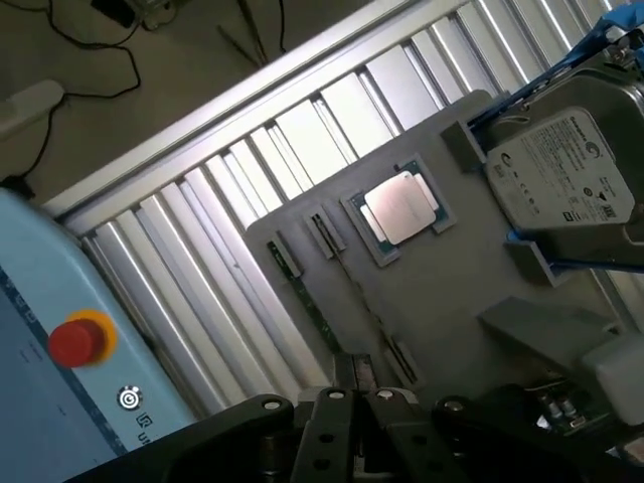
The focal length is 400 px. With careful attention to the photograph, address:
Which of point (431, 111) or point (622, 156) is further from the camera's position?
point (431, 111)

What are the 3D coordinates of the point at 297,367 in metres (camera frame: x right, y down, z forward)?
(-0.018, 0.092, 0.301)

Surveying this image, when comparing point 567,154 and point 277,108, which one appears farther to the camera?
point 277,108

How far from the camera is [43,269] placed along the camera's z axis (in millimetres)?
256

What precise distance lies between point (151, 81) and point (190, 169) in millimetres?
1000

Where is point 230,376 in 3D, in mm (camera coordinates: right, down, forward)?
(-68, 99, 299)

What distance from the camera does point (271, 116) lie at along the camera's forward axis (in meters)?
0.292

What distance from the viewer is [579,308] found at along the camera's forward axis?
0.952 feet

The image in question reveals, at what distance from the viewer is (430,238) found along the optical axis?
289mm

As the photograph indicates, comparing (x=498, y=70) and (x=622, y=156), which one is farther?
(x=498, y=70)

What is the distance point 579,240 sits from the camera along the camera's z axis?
222 mm

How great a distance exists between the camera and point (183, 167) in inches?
11.58

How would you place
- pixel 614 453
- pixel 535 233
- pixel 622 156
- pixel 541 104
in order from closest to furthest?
1. pixel 622 156
2. pixel 541 104
3. pixel 535 233
4. pixel 614 453

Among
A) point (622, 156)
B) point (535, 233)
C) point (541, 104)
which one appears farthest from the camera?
point (535, 233)

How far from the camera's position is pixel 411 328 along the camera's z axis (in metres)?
0.291

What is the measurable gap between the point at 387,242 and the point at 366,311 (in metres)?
0.054

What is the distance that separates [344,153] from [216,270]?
130 mm

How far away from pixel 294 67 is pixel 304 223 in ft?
0.377

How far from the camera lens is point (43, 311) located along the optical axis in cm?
25.7

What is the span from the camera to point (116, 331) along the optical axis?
258mm

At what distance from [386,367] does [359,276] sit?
7.0cm

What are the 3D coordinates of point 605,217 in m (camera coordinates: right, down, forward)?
(0.139, -0.014, 0.192)

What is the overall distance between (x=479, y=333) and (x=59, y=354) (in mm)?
281
